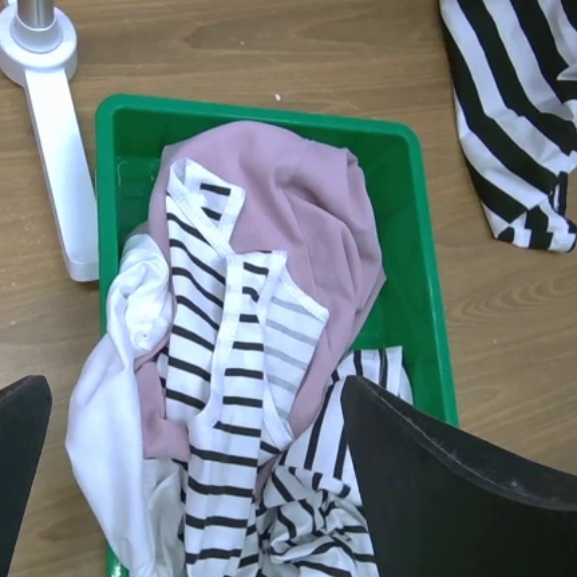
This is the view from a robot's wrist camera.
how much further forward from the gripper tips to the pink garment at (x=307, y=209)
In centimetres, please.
I'd say 21.6 cm.

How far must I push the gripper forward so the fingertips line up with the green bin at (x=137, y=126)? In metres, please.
About 0.262 m along the axis.

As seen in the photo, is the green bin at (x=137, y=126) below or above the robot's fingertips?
In the photo, the green bin at (x=137, y=126) is above the robot's fingertips.

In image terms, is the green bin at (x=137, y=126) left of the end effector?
Yes.

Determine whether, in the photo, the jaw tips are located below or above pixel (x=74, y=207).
In the photo, the jaw tips are below pixel (x=74, y=207).

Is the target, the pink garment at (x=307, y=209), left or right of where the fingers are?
Right, I think.

